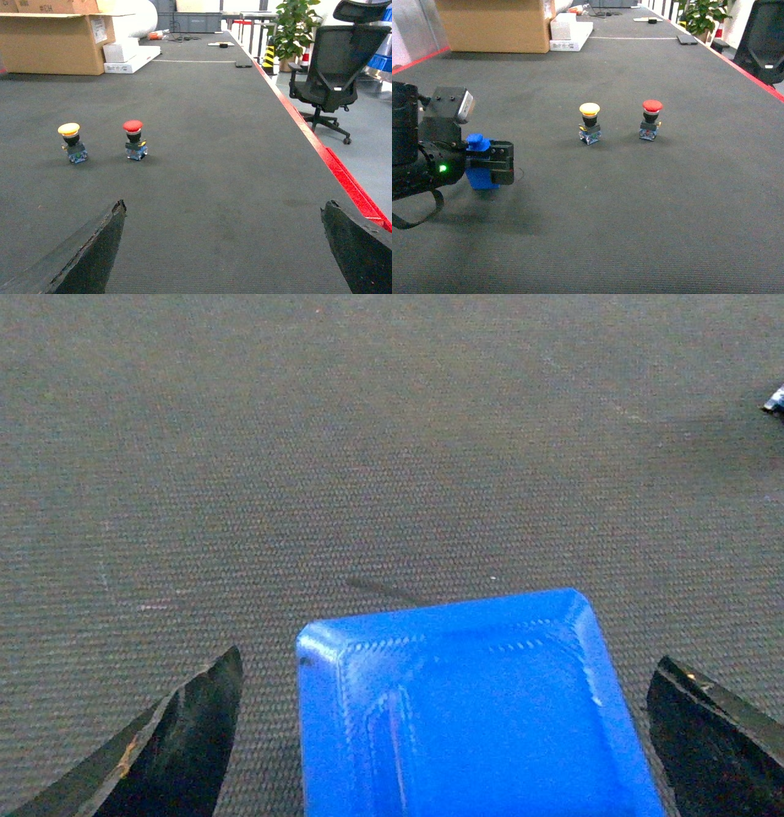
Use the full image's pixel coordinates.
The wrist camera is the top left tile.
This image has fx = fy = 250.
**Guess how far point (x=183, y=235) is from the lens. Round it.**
36 centimeters

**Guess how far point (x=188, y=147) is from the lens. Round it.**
58 centimeters

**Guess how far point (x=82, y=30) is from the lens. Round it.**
103 centimeters

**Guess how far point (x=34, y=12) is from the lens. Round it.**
103 centimeters

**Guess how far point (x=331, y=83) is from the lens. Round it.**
197 centimeters

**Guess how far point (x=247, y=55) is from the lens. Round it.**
155 centimeters

